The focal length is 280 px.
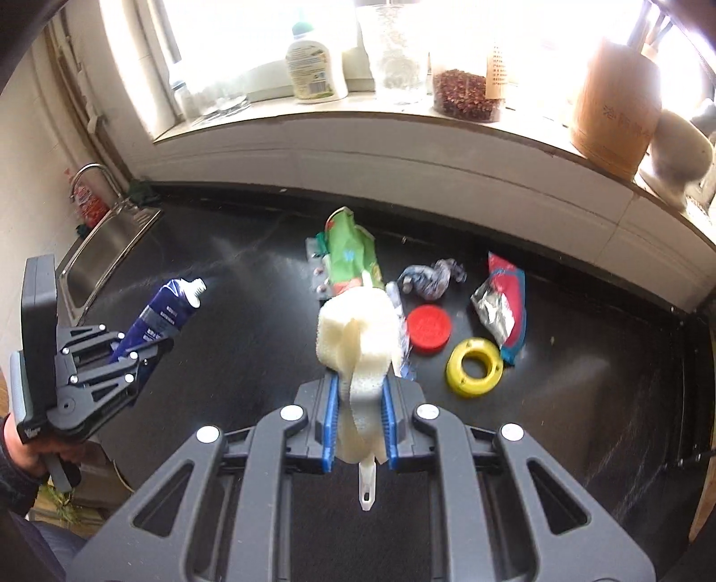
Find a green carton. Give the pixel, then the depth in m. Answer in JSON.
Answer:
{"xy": [351, 255], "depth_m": 0.301}

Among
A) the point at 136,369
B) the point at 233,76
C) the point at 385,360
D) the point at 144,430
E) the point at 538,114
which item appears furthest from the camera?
the point at 233,76

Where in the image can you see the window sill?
(363, 103)

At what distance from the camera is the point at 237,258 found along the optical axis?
1.322 feet

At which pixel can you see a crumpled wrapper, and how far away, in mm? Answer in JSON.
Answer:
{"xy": [430, 280], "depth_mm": 295}

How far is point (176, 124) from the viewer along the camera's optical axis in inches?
19.09

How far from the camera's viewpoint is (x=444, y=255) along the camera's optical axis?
353mm

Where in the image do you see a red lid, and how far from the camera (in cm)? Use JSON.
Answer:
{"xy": [428, 329], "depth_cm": 27.9}

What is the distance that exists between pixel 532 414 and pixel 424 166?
0.984 feet

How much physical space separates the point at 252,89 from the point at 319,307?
40.5 centimetres

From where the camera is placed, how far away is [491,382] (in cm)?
23.6

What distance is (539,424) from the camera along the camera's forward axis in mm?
216

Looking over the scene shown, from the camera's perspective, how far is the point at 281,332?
12.54 inches

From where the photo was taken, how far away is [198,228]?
47.2cm

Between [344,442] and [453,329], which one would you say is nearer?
[344,442]

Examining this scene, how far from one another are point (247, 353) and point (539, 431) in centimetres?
34.1

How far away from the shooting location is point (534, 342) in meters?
0.266

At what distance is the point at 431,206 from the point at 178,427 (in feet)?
1.421

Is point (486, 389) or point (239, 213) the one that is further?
point (239, 213)

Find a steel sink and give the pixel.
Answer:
(103,255)

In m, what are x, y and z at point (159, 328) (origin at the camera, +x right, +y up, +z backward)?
(-0.182, -0.031, -0.200)

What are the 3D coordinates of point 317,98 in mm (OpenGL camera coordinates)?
(-57, 261, -296)

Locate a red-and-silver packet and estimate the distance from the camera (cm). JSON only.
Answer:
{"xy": [504, 305], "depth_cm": 26.1}
